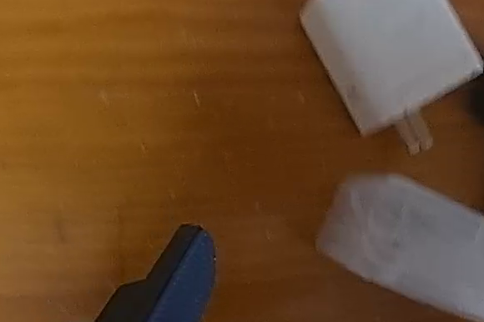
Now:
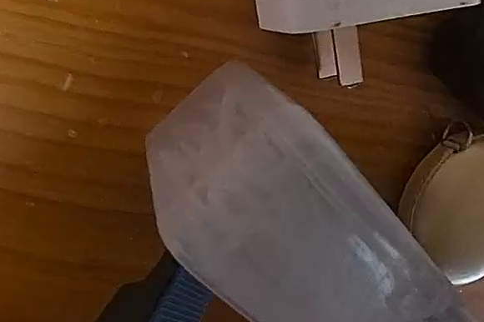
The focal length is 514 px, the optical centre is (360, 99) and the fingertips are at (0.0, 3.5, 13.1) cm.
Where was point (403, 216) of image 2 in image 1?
out of view
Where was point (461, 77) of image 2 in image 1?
out of view
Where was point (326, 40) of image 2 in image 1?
[404, 125]
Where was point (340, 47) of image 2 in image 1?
[414, 127]
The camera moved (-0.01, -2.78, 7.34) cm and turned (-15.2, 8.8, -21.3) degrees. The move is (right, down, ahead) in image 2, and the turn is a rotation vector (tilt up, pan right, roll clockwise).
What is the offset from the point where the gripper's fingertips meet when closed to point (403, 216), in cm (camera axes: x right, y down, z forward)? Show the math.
In image 1: out of view, so can't triangulate
Estimated depth: about 15.6 cm
Right of the camera = (x - centre x) * depth / focal length = (403 - 360) * 15.6 / 514 = 1.3 cm
Down from the camera = (y - centre y) * depth / focal length = (216 - 99) * 15.6 / 514 = 3.6 cm
From the fingertips = (right, down, depth) - fingertips = (1.3, 3.6, 15.6) - (0.0, 3.5, 13.1) = (1.3, 0.1, 2.5) cm
Between the fingers? no
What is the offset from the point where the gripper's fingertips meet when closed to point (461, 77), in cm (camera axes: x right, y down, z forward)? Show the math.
In image 1: out of view, so can't triangulate
Estimated depth: about 15.0 cm
Right of the camera = (x - centre x) * depth / focal length = (461 - 360) * 15.0 / 514 = 2.9 cm
Down from the camera = (y - centre y) * depth / focal length = (77 - 99) * 15.0 / 514 = -0.6 cm
From the fingertips = (right, down, depth) - fingertips = (2.9, -0.6, 15.0) - (0.0, 3.5, 13.1) = (2.9, -4.1, 1.9) cm
Between the fingers? no
